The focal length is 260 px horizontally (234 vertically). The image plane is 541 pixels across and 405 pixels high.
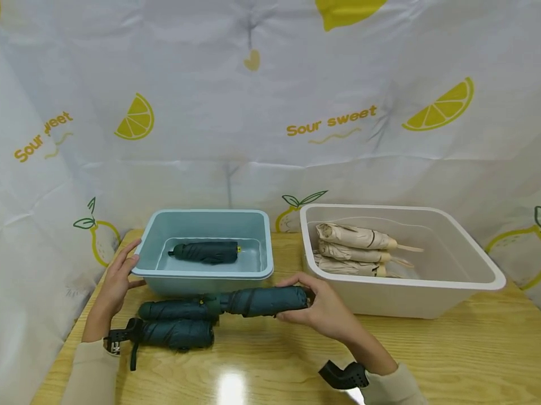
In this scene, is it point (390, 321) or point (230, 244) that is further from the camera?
point (230, 244)

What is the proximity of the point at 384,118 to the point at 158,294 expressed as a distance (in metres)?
0.639

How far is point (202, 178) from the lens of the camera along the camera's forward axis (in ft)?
2.128

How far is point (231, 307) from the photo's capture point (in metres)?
0.441

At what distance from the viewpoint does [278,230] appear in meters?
0.793

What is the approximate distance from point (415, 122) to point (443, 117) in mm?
46

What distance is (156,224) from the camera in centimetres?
61.8

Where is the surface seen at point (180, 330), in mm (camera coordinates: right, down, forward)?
(-172, 276, 486)

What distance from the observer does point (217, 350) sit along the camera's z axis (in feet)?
1.667

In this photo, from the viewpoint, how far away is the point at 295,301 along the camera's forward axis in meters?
0.437

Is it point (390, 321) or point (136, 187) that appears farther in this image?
point (136, 187)

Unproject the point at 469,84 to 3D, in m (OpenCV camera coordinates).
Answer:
(0.354, -0.238, 0.541)

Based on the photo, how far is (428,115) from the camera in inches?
23.00

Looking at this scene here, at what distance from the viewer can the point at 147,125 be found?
531mm

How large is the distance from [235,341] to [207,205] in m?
0.366

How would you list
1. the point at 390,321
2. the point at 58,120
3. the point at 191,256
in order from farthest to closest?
the point at 191,256
the point at 390,321
the point at 58,120

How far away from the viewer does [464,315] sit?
62.2cm

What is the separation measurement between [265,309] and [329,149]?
0.375m

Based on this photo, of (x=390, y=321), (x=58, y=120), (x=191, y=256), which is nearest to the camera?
(x=58, y=120)

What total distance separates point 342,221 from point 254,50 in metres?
0.452

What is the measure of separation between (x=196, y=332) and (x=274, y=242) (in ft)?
1.219

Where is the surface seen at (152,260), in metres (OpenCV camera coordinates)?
(-0.276, 0.152, 0.585)

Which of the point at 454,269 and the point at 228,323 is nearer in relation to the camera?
the point at 228,323
